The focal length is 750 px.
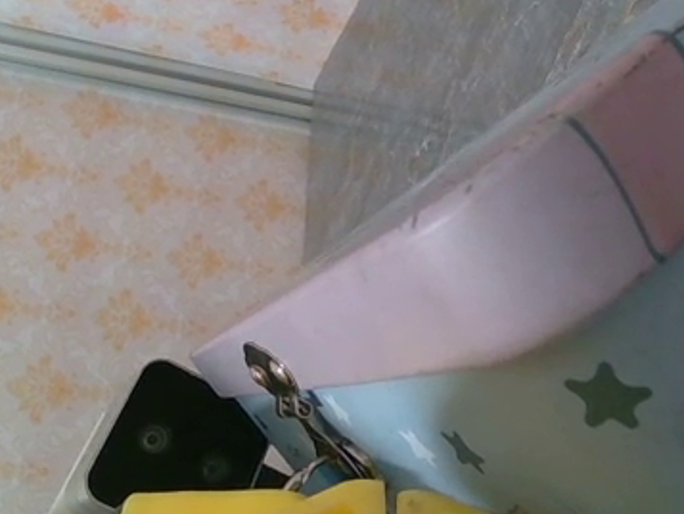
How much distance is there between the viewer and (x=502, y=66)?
369 millimetres

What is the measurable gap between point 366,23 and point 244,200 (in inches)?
10.24

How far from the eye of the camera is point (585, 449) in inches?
3.04

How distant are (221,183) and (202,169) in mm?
24

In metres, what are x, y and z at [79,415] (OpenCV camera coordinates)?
(-0.238, 0.144, 0.704)

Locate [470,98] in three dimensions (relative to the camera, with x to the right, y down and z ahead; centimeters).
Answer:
(7.0, -8.6, 40.0)

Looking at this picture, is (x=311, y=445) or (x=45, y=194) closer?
(x=311, y=445)

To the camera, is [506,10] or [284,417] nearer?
[284,417]

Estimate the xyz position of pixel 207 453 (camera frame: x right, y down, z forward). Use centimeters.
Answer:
(-3.6, 5.3, 20.7)

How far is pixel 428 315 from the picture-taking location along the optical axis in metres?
0.07

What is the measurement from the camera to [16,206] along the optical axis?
2.434ft

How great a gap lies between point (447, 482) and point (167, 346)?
0.67 meters

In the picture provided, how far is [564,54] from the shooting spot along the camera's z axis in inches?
12.30

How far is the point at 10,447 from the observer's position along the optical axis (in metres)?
0.68

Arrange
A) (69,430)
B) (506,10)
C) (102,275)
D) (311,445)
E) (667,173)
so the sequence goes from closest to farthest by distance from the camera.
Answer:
(667,173) → (311,445) → (506,10) → (69,430) → (102,275)

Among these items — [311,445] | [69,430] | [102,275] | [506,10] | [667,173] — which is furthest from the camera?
[102,275]

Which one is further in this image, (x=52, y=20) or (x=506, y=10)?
(x=52, y=20)

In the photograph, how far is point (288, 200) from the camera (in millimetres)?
826

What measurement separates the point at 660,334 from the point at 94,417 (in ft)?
2.29

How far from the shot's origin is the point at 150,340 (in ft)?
2.43

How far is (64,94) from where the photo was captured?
0.79 metres

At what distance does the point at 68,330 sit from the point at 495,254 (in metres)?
0.71

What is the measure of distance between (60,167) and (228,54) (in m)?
0.20
